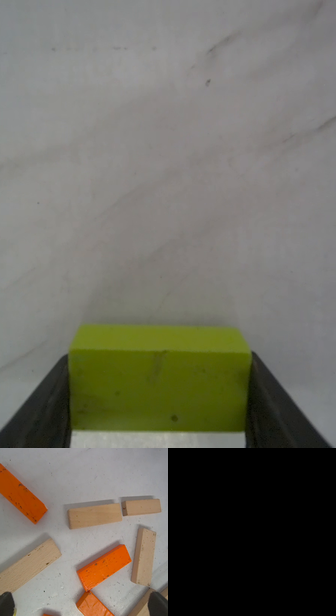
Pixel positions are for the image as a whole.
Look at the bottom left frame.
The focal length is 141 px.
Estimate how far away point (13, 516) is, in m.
0.20
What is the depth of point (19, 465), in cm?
21.5
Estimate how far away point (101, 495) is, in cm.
24.9
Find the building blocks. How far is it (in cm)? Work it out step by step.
Location: (102, 566)
Endpoints: (80, 582), (128, 552)
Size in the image = √((128 - 80)² + (582 - 552)²) = 57 px
Physical size ≈ 9.0 cm
Depth = focal length × physical size / size in the image = 141 × 9.0 / 57 = 22.3 cm
